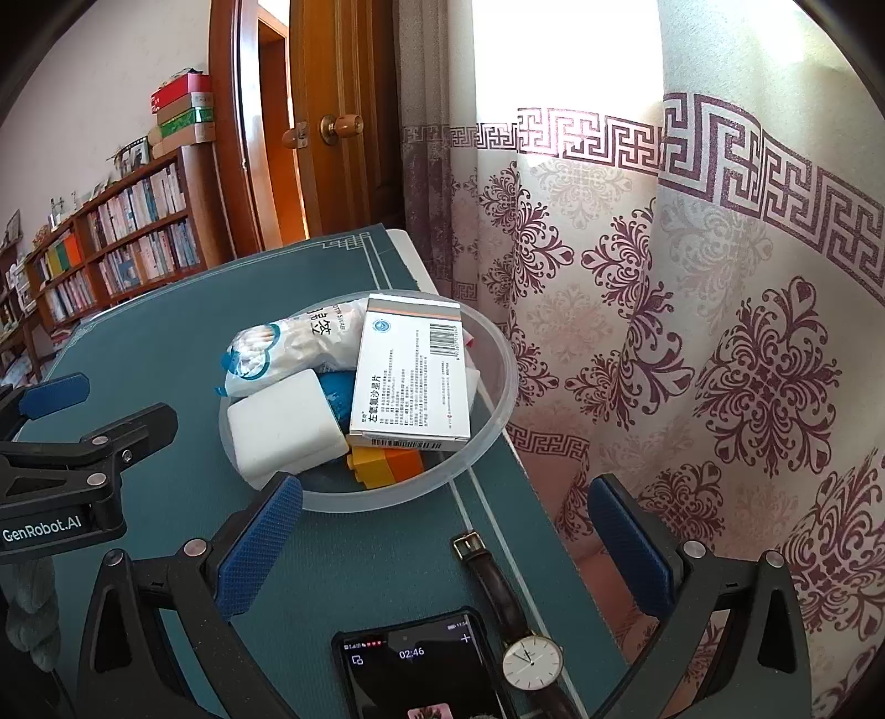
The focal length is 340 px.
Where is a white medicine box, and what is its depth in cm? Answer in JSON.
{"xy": [412, 376], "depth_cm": 19.0}
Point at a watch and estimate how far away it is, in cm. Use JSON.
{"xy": [531, 661], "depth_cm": 11.8}
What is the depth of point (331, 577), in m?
0.160
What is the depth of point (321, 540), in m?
0.177
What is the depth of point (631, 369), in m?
0.176
